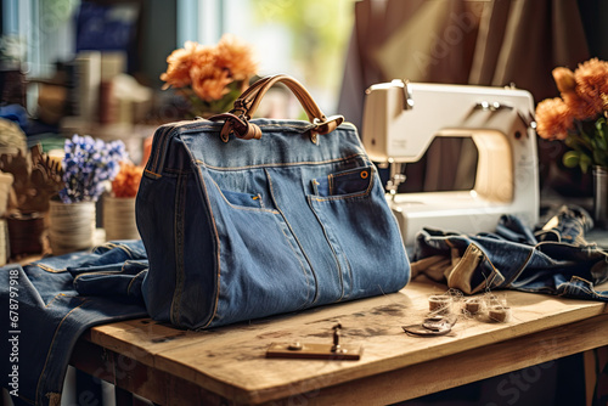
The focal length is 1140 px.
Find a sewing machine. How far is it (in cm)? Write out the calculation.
Position in the image: (459, 119)
Endpoints: (365, 108), (538, 191)
Apparent span = √((538 - 365)² + (191 - 108)²) = 192 px
Real span ≈ 32.5 cm
Distance = focal length · real span / apparent span = 1140 · 32.5 / 192 = 193.0 cm
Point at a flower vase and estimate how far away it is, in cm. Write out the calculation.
Position in the image: (71, 226)
Endpoints: (62, 254), (79, 202)
Apparent span = √((79 - 62)² + (254 - 202)²) = 55 px
Real span ≈ 8.9 cm
Distance = focal length · real span / apparent span = 1140 · 8.9 / 55 = 184.5 cm
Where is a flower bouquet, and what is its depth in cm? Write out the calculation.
Position in the image: (82, 191)
Endpoints: (58, 254), (99, 140)
Apparent span = √((99 - 58)² + (254 - 140)²) = 121 px
Real span ≈ 19.6 cm
Distance = focal length · real span / apparent span = 1140 · 19.6 / 121 = 184.7 cm
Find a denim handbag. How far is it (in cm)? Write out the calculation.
Position in the image: (263, 216)
Endpoints: (139, 221), (392, 214)
Apparent span = √((392 - 139)² + (221 - 214)²) = 253 px
Real span ≈ 33.8 cm
Distance = focal length · real span / apparent span = 1140 · 33.8 / 253 = 152.3 cm
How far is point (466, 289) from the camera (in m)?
1.670
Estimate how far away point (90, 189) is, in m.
1.866
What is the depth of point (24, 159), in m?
1.906
